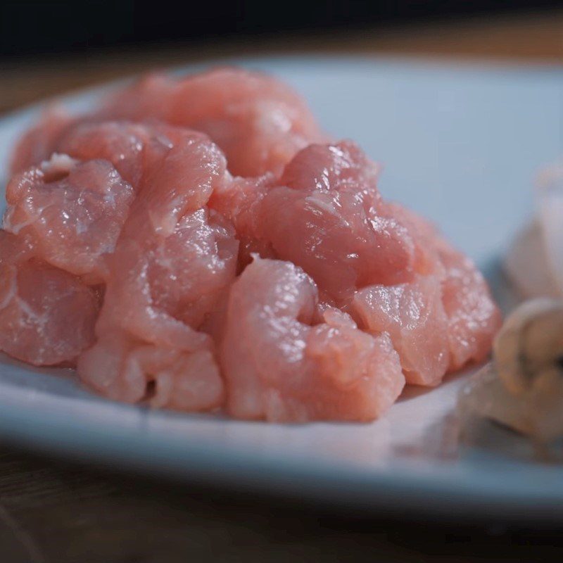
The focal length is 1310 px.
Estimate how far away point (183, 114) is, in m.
0.34
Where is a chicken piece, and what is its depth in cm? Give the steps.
Location: (300, 354)
Endpoints: (228, 306), (386, 409)
Span in the image = sqrt((386 - 228)^2 + (409 - 306)^2) = 189 px
True span ≈ 3.8 cm
Depth = focal length * true span / span in the image = 1310 * 3.8 / 189 = 26.3 cm
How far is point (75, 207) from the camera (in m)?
0.28
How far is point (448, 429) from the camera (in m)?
0.25
